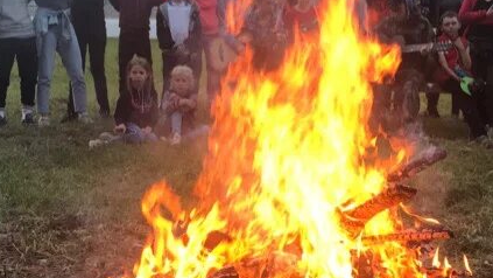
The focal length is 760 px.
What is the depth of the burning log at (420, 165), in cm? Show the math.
Edges: (387, 179), (443, 148)
Actual size ≈ 40.2 cm
Apparent size = sqrt((443 - 387)^2 + (179 - 148)^2) = 64 px
Distance from the camera = focal length * actual size / apparent size = 760 * 40.2 / 64 = 477.4 cm
